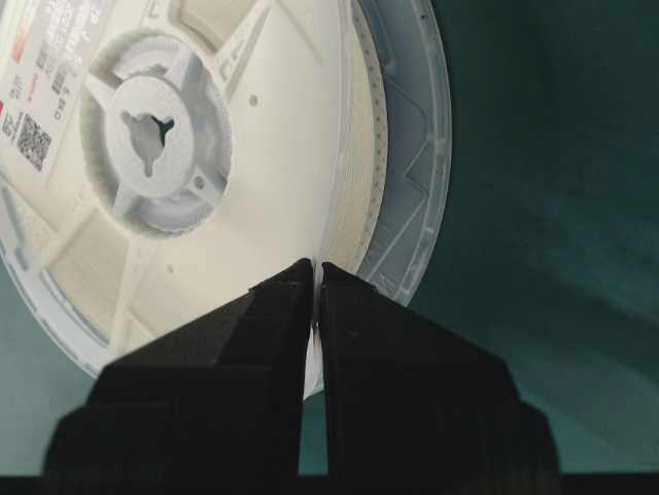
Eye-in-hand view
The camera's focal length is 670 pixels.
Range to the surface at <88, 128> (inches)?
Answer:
roughly 8 in
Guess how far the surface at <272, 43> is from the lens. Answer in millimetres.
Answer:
roughly 176 mm
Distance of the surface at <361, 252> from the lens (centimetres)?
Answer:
roughly 18 cm
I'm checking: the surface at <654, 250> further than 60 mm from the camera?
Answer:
yes
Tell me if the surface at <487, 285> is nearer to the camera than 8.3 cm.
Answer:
no
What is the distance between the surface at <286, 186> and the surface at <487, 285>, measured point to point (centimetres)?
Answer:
roughly 6 cm
